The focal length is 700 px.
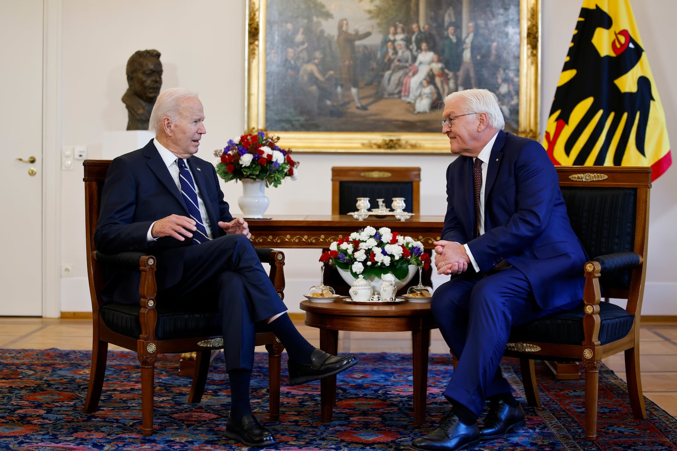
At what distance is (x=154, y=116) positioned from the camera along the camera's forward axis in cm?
302

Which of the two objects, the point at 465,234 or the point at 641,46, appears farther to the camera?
the point at 641,46

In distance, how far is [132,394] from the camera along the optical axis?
3.24 m

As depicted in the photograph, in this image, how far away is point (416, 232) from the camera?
3717mm

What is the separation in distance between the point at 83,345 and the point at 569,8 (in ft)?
14.5

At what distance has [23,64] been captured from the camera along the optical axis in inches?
222

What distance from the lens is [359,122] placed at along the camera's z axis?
565cm

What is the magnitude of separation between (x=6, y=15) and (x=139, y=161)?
3.58m

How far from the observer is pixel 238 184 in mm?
5777

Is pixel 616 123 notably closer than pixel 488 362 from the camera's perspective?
No

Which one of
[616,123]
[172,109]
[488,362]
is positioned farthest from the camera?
[616,123]

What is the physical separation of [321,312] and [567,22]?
395 centimetres

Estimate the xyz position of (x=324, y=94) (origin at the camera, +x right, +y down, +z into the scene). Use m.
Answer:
(-0.11, -1.05, 5.65)

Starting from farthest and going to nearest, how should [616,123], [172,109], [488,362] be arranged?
[616,123], [172,109], [488,362]

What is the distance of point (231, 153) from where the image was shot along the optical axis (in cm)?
381

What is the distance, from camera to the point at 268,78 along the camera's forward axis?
5645 millimetres

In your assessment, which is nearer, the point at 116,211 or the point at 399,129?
the point at 116,211

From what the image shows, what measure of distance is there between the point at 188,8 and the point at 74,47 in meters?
0.97

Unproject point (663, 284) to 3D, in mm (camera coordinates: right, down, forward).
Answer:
(2599, 471, 5641)

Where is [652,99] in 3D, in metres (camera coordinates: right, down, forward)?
(2.20, -0.88, 4.93)

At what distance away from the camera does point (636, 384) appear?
9.41 feet

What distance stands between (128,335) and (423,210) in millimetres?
3436

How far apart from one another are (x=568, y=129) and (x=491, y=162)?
2417mm
